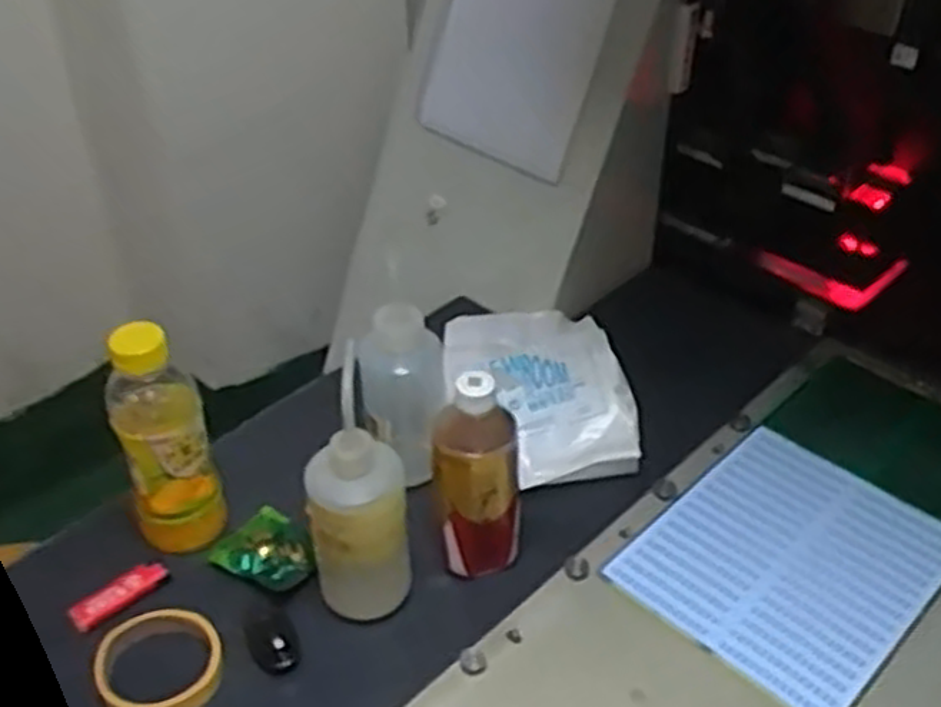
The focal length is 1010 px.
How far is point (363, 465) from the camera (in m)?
0.728
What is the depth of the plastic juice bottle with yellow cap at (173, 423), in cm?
80.9
